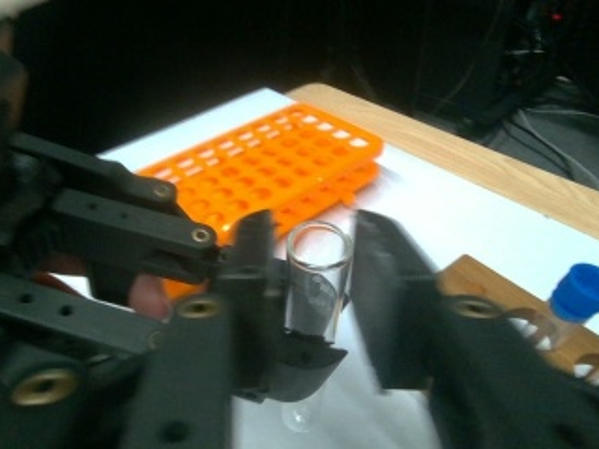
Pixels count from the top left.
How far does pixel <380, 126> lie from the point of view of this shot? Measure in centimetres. roughly 53.1cm
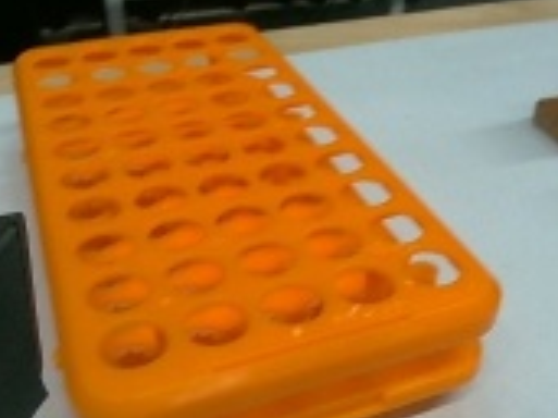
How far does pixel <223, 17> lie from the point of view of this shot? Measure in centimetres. roughly 229.0cm
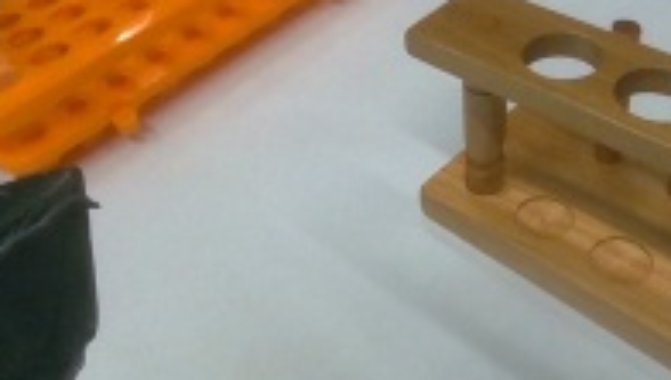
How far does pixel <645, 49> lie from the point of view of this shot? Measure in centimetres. roughly 20.0cm
